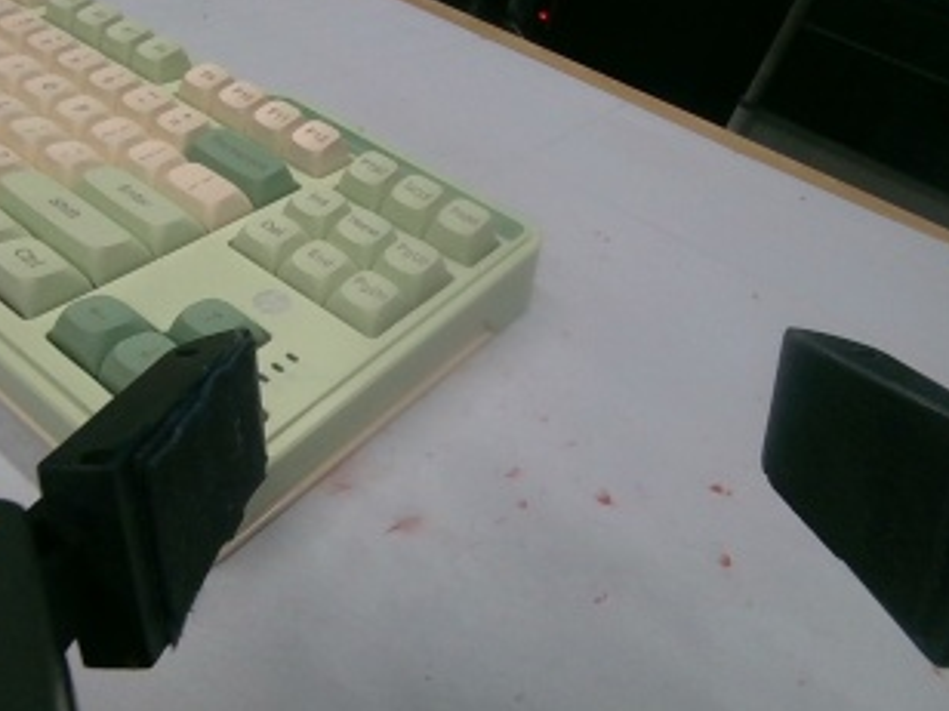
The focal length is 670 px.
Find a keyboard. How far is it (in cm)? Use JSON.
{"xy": [97, 204], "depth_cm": 19.9}
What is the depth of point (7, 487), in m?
0.15
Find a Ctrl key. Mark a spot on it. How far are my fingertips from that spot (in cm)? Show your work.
Where the fingertips would meet: pixel (513, 386), depth ≈ 11.2 cm
Ctrl key: pixel (32, 278), depth ≈ 16.7 cm
Forward = object depth - fingertip depth = 16.7 - 11.2 = 5.5 cm
Right of the fingertips ≈ -11.6 cm
Down from the fingertips ≈ -2.4 cm
Distance = √(forward² + right² + down²) = √(5.5² + (-11.6)² + (-2.4)²) = 13.1 cm
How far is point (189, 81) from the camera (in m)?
0.25
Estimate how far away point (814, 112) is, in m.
1.50
